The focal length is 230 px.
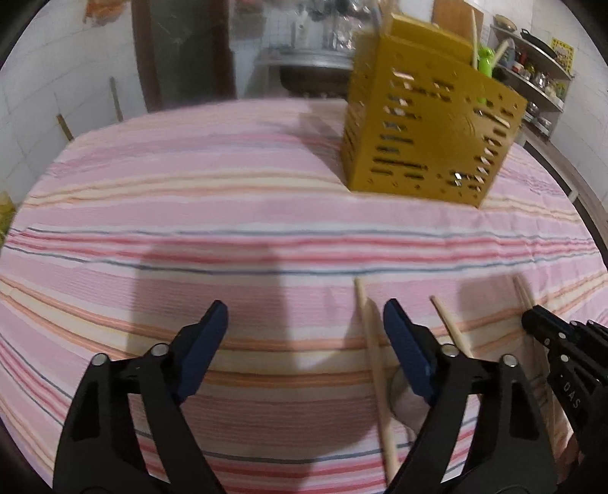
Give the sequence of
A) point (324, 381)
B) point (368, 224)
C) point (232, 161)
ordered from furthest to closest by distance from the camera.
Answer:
1. point (232, 161)
2. point (368, 224)
3. point (324, 381)

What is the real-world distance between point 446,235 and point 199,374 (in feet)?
0.610

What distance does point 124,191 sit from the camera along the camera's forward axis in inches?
6.80

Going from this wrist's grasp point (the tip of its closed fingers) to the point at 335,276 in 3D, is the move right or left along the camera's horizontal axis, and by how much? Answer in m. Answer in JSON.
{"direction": "right", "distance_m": 0.019}

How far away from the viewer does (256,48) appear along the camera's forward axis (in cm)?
97.5

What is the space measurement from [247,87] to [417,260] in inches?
57.43

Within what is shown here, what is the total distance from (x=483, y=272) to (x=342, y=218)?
0.394 ft

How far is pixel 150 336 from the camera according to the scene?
0.343 feet

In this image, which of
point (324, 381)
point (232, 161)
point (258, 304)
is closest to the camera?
point (324, 381)

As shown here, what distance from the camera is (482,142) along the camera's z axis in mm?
142

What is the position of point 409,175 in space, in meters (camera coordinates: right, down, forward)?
(0.087, -0.055, 0.175)

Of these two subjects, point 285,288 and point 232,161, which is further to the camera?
point 232,161

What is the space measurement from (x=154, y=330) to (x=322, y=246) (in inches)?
4.58

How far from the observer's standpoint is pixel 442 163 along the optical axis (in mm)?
163

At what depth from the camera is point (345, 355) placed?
11.0cm

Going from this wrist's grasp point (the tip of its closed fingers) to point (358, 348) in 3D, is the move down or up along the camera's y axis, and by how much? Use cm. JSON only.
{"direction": "down", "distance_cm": 2.1}

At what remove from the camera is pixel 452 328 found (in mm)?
117

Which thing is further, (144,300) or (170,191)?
(170,191)

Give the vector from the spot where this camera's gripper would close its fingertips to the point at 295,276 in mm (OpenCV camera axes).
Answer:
(-5, -15, 6)

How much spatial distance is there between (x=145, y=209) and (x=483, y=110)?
0.926 ft

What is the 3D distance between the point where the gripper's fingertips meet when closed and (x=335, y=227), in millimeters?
58

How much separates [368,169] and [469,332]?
0.140 m

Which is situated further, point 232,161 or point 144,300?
point 232,161

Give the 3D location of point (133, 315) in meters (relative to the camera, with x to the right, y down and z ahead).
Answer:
(-0.103, 0.044, 0.110)

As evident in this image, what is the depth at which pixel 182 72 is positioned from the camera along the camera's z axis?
1.021 m

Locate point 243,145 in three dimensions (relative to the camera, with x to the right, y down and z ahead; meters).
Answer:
(-0.062, -0.099, 0.220)

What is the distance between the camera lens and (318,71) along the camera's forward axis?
749 millimetres
